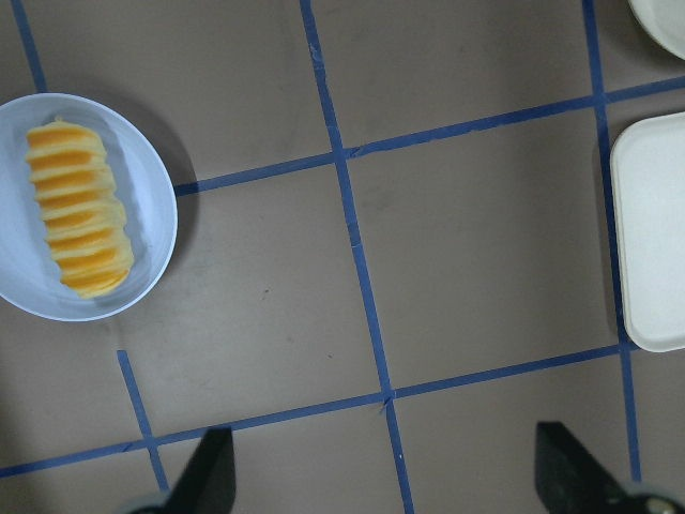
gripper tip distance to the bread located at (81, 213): 36.0 cm
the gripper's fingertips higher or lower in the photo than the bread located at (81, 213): lower
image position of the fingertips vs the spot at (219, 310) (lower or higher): lower
